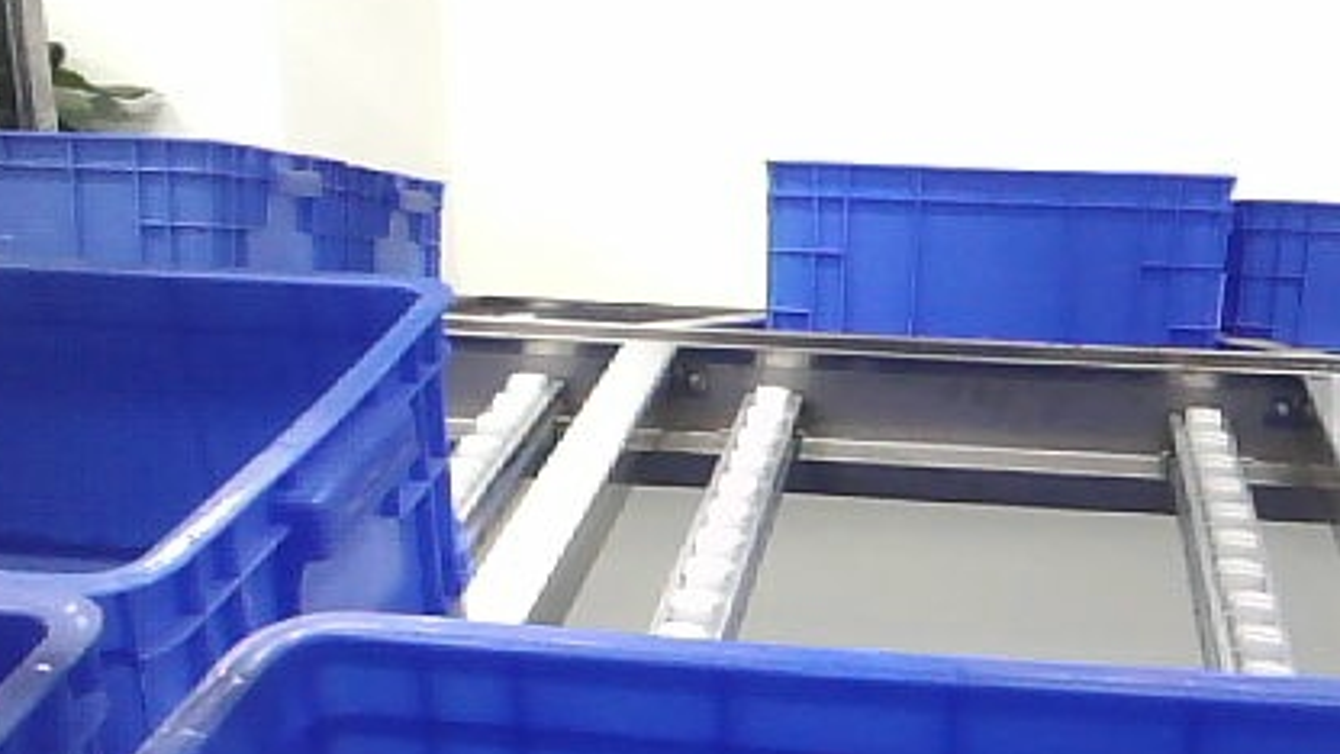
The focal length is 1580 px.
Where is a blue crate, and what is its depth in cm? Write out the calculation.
Pixel: (880, 249)
Endpoints: (771, 246), (1225, 263)
Apparent span = √((1225 − 771)² + (263 − 246)²) = 454 px
Physical span ≈ 42.4 cm
Depth = focal length × physical span ÷ apparent span = 1580 × 42.4 ÷ 454 = 147.6 cm
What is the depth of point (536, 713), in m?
0.487
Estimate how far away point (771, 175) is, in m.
1.487
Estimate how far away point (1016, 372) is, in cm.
113.8
